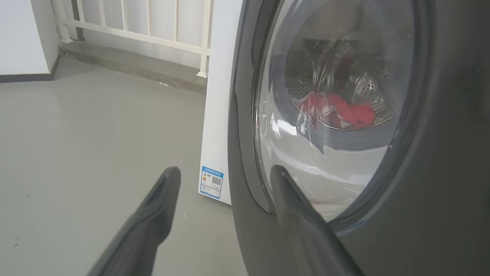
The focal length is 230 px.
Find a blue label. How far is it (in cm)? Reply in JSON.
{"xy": [211, 183], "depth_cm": 68.6}
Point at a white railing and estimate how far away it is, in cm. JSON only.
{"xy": [148, 10], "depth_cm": 126.5}
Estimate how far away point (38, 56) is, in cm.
118.8
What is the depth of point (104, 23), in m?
1.400
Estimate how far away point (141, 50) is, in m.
1.482
